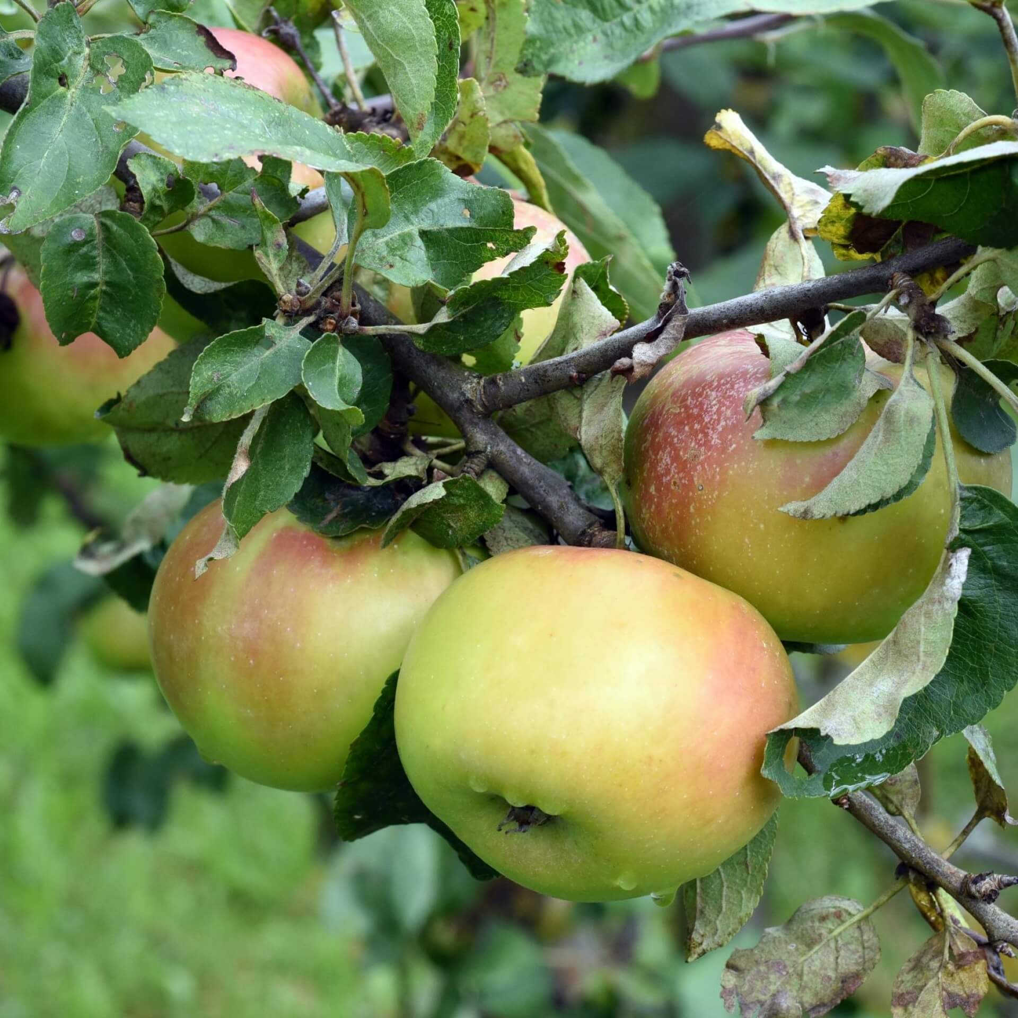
Looking at this photo, what's the depth of the apple near (594, 720) (inches)? Tell me briefly.
Answer:
Close to 15.0 in.
Can you estimate how wide the apple near (594, 720) actually is (inches)? Tell me briefly.
Answer:
3.2 in wide.
